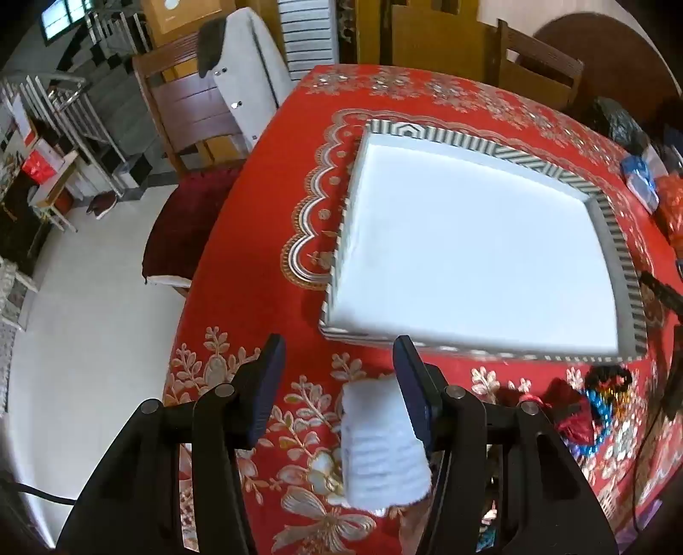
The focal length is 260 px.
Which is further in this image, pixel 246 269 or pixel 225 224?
pixel 225 224

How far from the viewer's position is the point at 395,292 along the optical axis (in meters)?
0.194

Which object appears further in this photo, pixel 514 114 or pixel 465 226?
pixel 514 114

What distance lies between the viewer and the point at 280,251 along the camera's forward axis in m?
0.217

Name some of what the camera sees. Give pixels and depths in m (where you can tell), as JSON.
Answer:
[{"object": "floor", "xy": [86, 320]}, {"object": "red flowered tablecloth", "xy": [265, 256], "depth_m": 0.216}, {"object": "striped black-and-white box", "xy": [615, 239]}]

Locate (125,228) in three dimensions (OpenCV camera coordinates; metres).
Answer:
(-1.391, -0.331, 1.284)

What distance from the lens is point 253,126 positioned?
0.668 meters

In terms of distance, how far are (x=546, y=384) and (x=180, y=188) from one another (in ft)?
3.238

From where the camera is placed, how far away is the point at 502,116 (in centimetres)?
32.3

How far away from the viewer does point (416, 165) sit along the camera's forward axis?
0.252m

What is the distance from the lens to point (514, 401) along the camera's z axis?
0.151 m

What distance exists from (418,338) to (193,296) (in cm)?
18.7

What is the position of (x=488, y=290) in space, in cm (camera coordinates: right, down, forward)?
(12.2, 0.9, 19.0)

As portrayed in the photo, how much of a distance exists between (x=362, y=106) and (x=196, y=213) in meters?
0.571

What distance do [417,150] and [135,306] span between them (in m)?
1.390

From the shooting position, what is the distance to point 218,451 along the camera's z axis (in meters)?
0.052

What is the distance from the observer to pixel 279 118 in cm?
31.8

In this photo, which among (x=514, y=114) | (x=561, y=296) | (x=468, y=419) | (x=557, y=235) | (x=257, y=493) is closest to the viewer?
(x=468, y=419)
